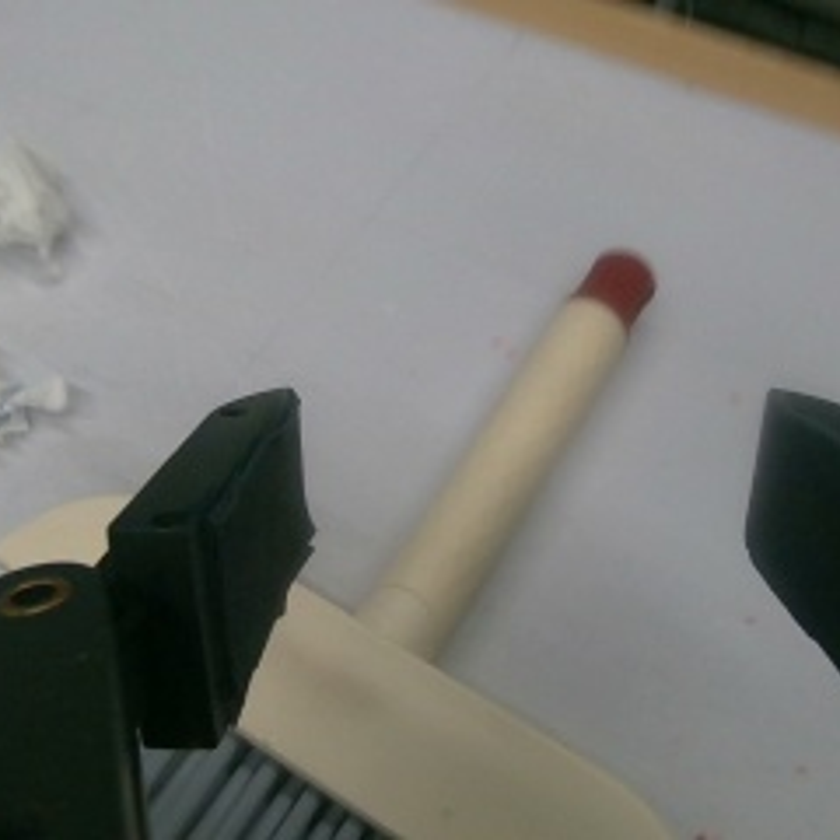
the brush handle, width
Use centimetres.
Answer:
2.4
